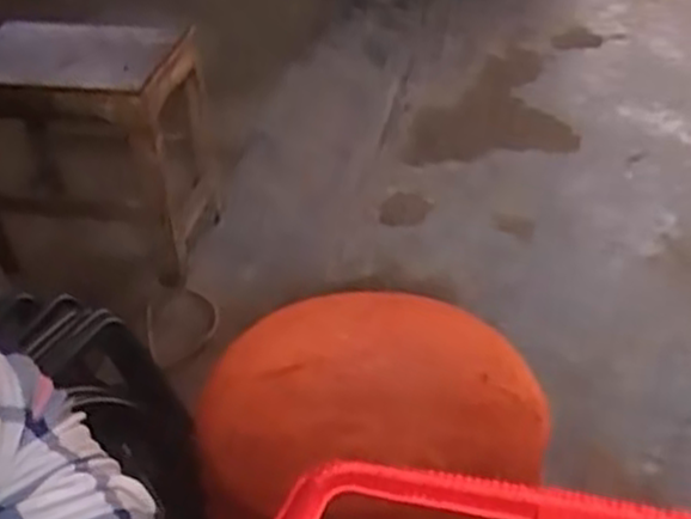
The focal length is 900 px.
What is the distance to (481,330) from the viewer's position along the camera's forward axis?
831 millimetres

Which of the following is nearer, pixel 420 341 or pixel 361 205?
pixel 420 341

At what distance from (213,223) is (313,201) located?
0.166 m

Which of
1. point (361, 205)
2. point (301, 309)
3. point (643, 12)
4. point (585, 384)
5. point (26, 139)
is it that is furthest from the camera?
point (643, 12)

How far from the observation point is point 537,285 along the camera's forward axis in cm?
131.0

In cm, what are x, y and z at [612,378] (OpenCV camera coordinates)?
(34.5, 15.4, 117.5)

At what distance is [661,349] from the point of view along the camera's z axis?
117.4 cm

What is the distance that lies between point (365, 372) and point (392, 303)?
3.57 inches

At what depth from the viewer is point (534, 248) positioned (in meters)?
1.370

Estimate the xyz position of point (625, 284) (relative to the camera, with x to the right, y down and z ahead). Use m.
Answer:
(0.403, 0.036, 1.318)

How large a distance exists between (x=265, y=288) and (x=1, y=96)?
435 mm

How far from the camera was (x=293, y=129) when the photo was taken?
177.1cm

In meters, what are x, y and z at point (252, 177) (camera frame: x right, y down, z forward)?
(-0.152, -0.134, 1.480)

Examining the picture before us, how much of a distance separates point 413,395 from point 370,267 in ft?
1.746

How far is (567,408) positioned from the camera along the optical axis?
1.162 m

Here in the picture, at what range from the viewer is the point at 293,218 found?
1400 mm

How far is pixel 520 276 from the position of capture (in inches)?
52.43

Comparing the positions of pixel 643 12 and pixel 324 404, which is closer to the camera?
pixel 324 404

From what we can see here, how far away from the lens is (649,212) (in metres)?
1.425

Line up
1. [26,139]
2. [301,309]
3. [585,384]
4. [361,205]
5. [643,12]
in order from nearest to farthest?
1. [301,309]
2. [585,384]
3. [26,139]
4. [361,205]
5. [643,12]

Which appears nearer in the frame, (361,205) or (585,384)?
(585,384)

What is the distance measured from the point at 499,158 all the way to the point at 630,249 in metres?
0.308

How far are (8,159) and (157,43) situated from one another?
293 mm
